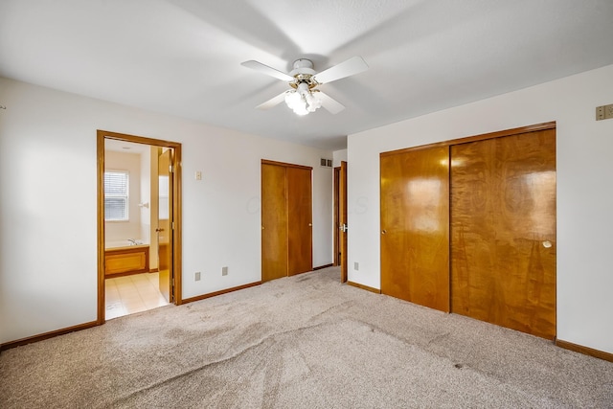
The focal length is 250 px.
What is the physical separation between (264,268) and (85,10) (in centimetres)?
354

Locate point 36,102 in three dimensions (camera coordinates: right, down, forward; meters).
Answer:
(-2.54, -0.96, 2.34)

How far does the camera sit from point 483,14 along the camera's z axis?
1473 millimetres

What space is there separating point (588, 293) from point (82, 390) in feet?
13.1

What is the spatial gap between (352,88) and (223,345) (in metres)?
2.68

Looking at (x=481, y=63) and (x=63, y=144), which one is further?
(x=63, y=144)

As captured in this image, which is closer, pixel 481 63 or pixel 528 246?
pixel 481 63

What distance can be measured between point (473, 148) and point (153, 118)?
3.76 meters

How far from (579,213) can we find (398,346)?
6.38 ft

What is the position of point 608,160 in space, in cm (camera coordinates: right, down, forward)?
(246, -36, 203)

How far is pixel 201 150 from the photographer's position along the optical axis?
11.2 feet

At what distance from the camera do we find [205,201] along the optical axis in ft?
11.4

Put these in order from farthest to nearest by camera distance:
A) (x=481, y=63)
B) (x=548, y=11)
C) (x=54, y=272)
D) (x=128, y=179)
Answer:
1. (x=128, y=179)
2. (x=54, y=272)
3. (x=481, y=63)
4. (x=548, y=11)

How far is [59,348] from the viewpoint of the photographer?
220cm

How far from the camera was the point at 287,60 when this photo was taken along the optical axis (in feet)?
6.29

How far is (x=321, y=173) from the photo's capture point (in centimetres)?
503

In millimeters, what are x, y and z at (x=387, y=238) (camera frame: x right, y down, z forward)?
(1156, 479, 3549)

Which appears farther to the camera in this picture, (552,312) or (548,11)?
(552,312)

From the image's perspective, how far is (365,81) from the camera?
2264 mm

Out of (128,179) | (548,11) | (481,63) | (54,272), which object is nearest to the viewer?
(548,11)

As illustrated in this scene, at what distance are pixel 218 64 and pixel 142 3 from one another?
0.63 m

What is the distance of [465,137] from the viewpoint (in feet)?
9.25

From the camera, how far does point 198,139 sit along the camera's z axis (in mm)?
3395
